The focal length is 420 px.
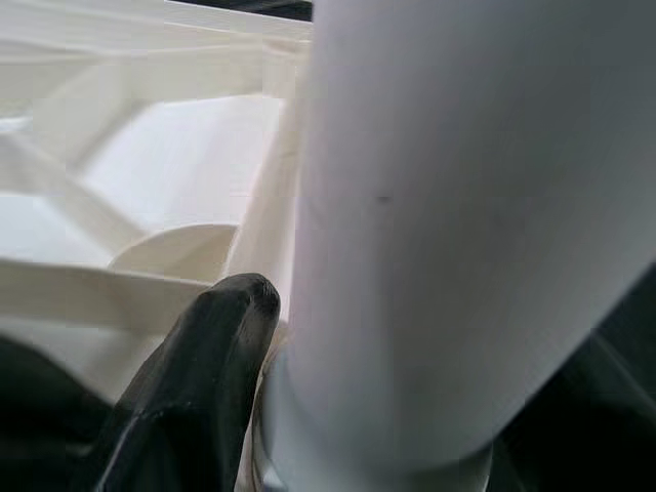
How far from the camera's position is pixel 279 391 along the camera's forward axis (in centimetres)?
6.6

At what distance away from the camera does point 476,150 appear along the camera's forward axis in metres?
0.04

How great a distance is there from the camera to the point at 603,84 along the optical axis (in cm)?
4.0

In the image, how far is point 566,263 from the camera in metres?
0.05

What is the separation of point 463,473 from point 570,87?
54mm

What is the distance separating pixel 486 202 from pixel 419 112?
0.01 m

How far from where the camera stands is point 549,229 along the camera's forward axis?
1.87 inches

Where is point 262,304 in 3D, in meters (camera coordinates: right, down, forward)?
(-0.013, 0.012, 0.081)

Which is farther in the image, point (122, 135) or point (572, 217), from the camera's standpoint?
point (122, 135)

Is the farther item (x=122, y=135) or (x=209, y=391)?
(x=122, y=135)

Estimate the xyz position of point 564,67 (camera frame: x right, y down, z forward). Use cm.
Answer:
(2.3, -1.7, 4.0)

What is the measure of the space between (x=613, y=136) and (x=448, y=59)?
1.9cm

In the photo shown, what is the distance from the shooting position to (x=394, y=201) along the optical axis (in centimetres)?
4.9

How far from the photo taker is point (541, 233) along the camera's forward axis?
0.05m

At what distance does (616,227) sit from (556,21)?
0.03 meters

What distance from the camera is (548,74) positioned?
40 mm

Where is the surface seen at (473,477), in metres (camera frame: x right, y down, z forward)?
(0.022, 0.036, 0.063)

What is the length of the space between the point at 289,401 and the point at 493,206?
0.136 feet

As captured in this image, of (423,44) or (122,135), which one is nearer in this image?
(423,44)

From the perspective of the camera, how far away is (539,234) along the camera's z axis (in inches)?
1.88
